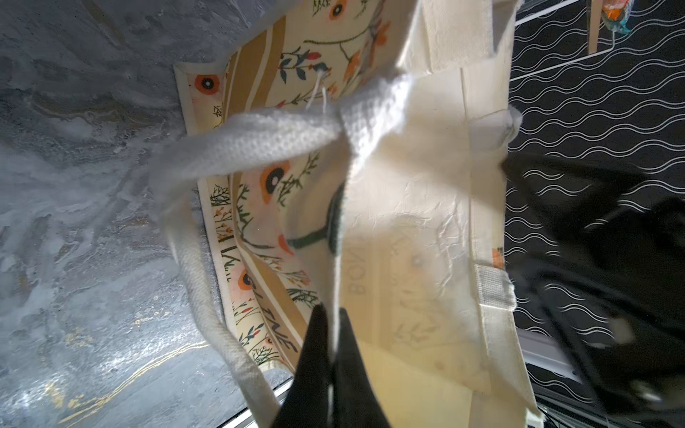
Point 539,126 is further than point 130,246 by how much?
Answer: 17.3 inches
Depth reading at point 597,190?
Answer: 5.9 inches
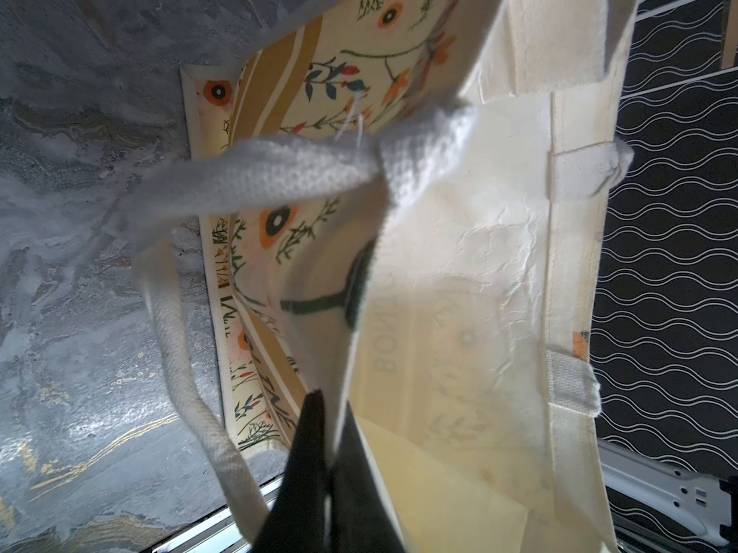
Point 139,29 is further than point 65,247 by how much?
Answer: 1.4 inches
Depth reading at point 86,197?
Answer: 8.7 inches
